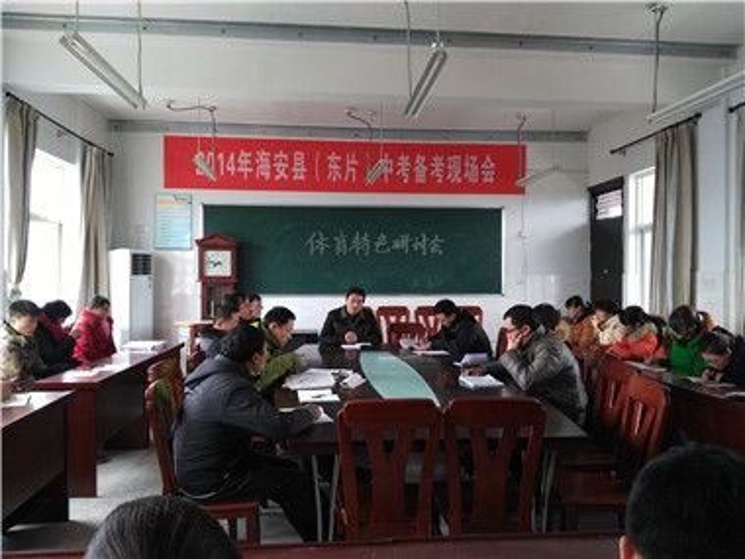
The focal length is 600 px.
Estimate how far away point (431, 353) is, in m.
5.473
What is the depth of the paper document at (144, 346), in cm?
615.0
